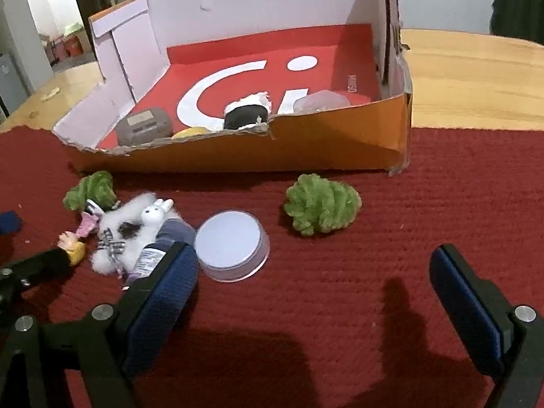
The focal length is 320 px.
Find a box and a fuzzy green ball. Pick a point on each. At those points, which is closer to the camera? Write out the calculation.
Box: at (199, 20), depth: about 31.4 cm
Fuzzy green ball: at (320, 206), depth: about 14.4 cm
Compare the depths: 14.4 < 31.4
Closer: fuzzy green ball
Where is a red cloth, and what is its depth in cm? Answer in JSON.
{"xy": [323, 374], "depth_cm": 10.2}
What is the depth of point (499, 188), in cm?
16.1
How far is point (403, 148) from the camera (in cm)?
16.9
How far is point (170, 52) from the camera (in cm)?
33.7
